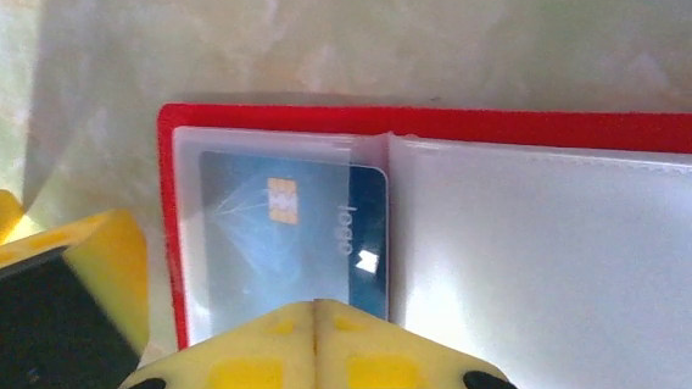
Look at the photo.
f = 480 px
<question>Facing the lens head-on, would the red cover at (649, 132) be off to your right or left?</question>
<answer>Left.</answer>
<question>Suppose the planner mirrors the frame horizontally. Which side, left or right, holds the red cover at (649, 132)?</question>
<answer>Left.</answer>
